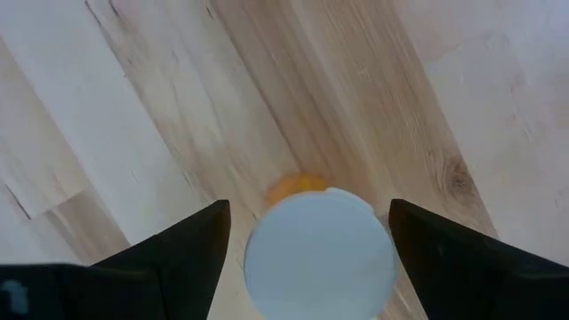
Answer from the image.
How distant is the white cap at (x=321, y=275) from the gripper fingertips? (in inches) 1.1 in
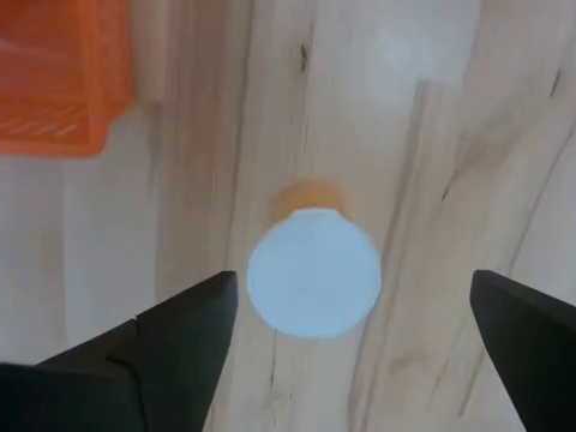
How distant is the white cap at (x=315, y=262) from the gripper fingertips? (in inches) 0.8 in
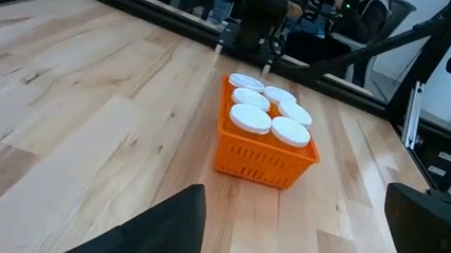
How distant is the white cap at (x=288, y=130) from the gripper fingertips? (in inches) 10.2 in
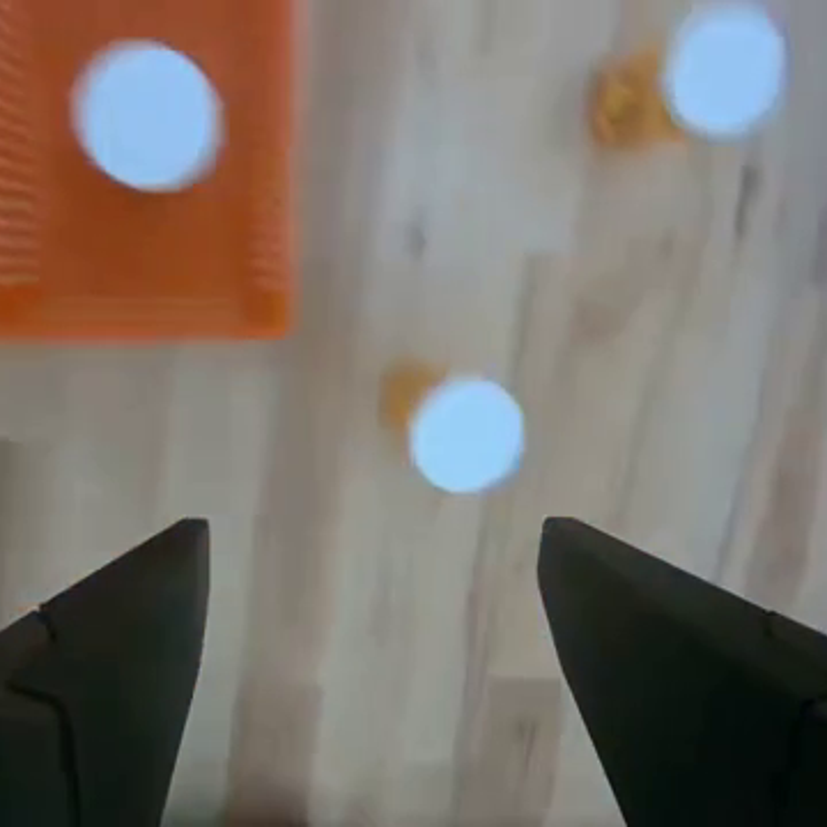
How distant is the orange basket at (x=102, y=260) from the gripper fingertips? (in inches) 9.5 in
